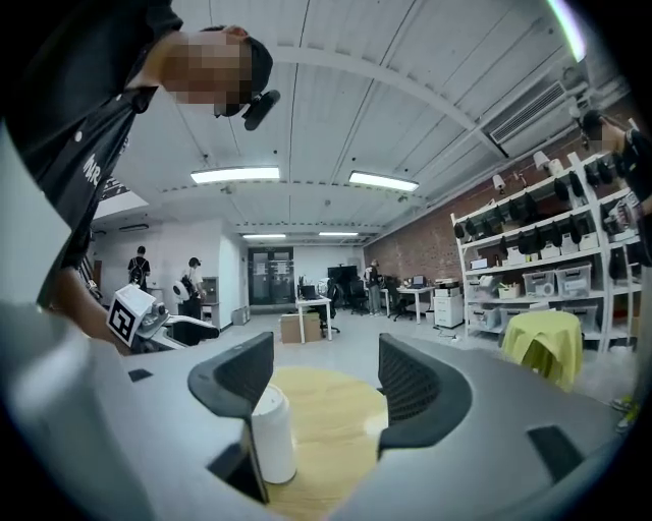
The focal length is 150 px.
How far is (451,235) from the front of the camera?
270.2cm

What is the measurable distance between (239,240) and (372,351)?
5.070 m

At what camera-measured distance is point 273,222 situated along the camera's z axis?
4.353 m

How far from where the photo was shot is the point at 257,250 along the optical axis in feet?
18.340

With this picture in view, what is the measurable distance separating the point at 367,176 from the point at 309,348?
2.902 metres

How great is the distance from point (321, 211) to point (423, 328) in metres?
3.598

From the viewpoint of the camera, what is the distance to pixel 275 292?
548.1 cm

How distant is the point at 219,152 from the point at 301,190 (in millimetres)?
1613

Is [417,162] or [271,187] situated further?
[271,187]

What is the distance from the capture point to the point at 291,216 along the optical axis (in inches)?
160.10

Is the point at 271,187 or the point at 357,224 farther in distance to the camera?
the point at 357,224

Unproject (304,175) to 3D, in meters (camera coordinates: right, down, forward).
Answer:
(-0.353, -1.473, 2.510)

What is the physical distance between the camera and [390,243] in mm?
4800

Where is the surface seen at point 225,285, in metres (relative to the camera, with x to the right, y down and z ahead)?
(-2.599, 0.704, 3.638)

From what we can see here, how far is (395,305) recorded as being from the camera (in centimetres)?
356.6

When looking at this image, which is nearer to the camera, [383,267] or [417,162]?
[417,162]

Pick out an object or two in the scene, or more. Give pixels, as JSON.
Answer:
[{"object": "bottle", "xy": [270, 432]}]

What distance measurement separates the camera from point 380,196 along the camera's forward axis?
326.3cm
